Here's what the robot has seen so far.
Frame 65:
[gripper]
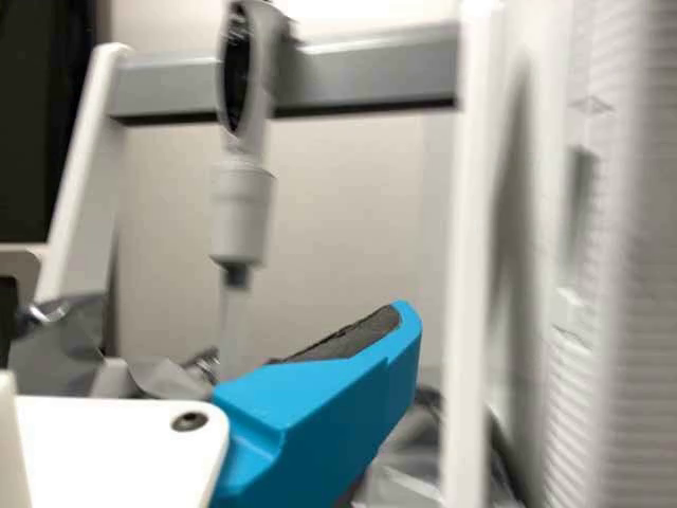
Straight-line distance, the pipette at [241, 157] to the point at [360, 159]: 25.7 inches.
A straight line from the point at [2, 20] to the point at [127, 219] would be 20.1 inches long.
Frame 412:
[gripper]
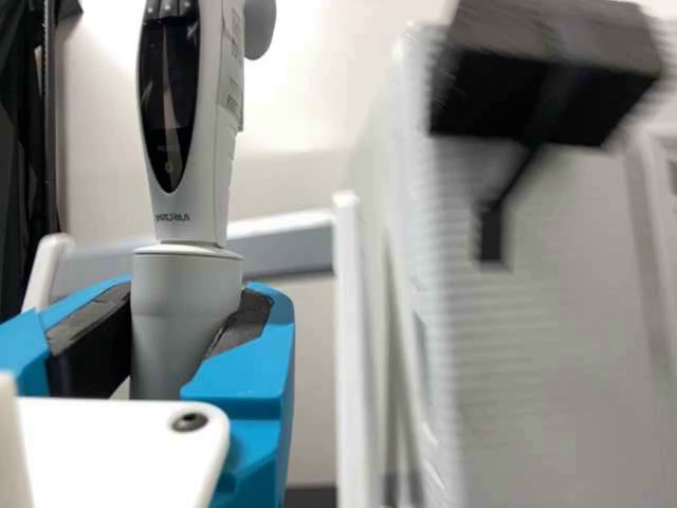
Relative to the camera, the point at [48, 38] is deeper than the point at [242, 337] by 47.7 inches.
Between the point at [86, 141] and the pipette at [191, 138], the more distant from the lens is the point at [86, 141].
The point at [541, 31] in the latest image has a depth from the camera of 8.4 inches.
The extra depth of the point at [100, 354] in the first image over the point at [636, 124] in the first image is 5.6 inches.
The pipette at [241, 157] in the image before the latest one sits 10.6 inches from the camera.
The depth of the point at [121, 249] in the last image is 15.2 inches.
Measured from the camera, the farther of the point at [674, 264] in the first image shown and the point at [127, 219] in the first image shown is the point at [127, 219] in the first image shown.
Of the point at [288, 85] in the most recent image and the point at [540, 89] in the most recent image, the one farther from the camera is the point at [288, 85] in the most recent image.
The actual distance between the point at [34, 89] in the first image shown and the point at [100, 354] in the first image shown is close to 39.1 inches.
